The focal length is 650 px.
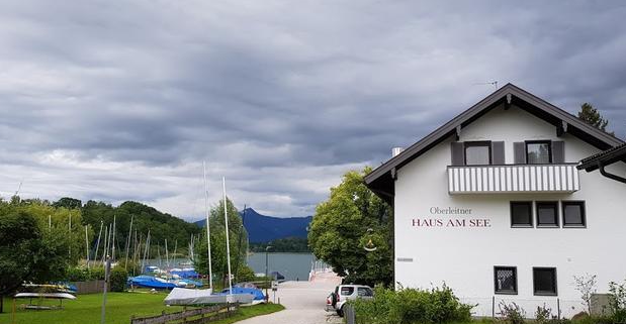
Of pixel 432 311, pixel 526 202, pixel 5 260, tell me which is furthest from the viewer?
pixel 5 260

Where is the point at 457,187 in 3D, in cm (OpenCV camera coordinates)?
(563, 99, 2546)

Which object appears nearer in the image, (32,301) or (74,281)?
(32,301)

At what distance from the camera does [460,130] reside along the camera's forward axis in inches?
1044

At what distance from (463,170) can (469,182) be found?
1.74 ft

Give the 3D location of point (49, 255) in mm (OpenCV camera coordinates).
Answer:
(-13683, 4876, 33387)

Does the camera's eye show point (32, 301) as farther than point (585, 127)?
Yes

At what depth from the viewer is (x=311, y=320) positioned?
30488 mm

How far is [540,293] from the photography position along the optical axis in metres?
25.6

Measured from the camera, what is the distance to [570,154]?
26.4 meters

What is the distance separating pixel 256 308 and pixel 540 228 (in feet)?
62.1

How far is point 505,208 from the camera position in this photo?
26.4 meters

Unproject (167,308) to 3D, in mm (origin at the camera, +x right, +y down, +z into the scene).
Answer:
(-8718, 8779, 38669)

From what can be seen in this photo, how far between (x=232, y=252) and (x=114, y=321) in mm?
37894

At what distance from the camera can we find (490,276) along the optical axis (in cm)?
2597

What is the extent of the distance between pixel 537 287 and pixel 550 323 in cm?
818

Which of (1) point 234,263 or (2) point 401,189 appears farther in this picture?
(1) point 234,263

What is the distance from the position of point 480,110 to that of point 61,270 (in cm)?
2314

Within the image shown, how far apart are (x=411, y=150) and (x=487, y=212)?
158 inches

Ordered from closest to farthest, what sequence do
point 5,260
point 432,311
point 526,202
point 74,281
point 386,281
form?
point 432,311 → point 526,202 → point 5,260 → point 386,281 → point 74,281

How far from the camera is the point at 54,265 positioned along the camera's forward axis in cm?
3357

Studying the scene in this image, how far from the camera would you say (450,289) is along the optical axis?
2494 centimetres

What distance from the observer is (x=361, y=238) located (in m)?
44.1
